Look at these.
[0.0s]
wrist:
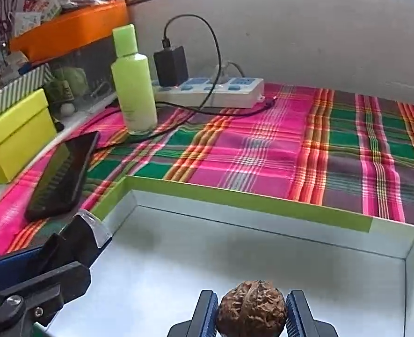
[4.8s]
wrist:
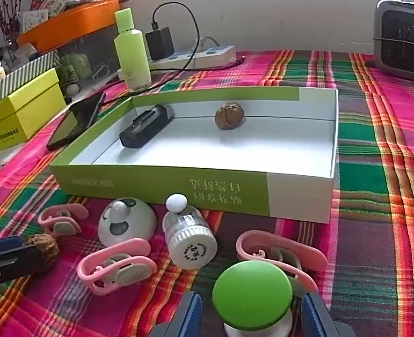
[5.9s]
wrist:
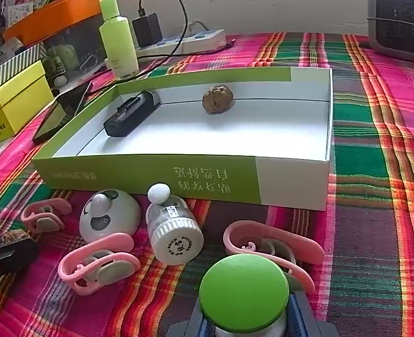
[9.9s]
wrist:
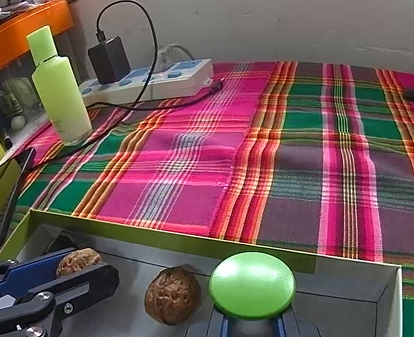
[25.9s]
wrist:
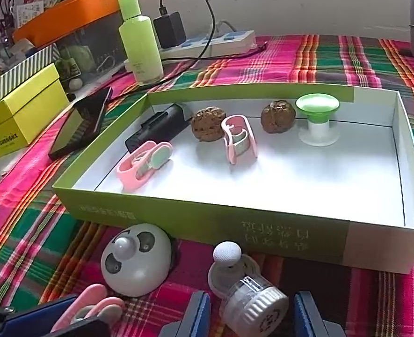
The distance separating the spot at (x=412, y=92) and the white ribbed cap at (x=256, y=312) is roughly 11.5 in.
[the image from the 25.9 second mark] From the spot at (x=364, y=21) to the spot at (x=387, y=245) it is 23.2 in.
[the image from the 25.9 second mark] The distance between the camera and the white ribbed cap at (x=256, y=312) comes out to 4.0 in.
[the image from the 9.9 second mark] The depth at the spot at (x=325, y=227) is 6.3 in.
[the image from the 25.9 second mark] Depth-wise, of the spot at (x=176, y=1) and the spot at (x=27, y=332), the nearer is the spot at (x=27, y=332).
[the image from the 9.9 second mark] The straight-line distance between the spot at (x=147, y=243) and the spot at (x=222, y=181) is 3.2 in.
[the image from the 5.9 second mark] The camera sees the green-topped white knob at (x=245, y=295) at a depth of 3.8 in.
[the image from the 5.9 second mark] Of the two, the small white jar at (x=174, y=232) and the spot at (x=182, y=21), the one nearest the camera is the small white jar at (x=174, y=232).
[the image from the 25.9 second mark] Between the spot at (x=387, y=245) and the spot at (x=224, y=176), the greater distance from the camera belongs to the spot at (x=224, y=176).
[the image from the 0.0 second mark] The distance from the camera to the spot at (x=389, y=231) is 6.4 in.
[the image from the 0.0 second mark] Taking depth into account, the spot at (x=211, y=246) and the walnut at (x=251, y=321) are 4.7 in apart.
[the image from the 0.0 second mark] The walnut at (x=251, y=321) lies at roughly 3.7 in from the camera.
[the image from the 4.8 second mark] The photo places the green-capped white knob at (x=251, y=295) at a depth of 4.2 in.
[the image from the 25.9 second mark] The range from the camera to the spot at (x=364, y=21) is 19.6 in.
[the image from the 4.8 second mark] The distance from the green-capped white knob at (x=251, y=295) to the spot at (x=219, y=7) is 27.9 in.
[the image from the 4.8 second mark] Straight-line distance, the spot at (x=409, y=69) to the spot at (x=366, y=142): 10.0 in.
